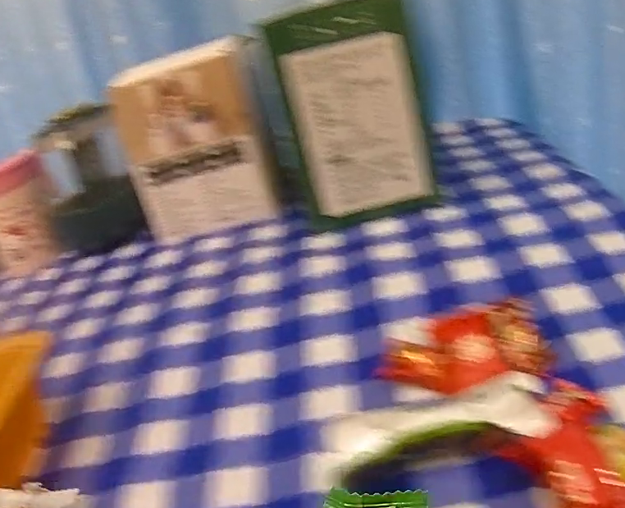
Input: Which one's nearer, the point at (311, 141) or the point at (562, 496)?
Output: The point at (562, 496)
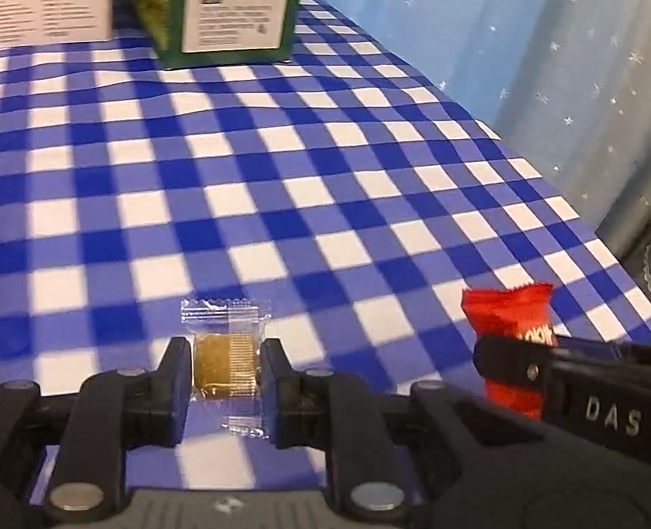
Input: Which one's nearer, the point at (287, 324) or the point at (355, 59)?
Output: The point at (287, 324)
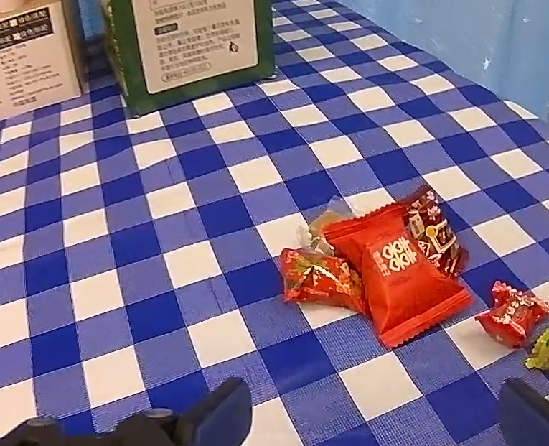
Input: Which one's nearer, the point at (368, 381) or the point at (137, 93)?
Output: The point at (368, 381)
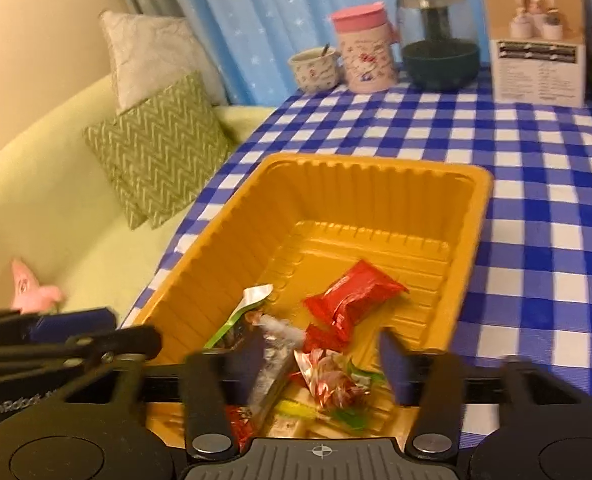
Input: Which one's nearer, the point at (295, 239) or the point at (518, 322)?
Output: The point at (518, 322)
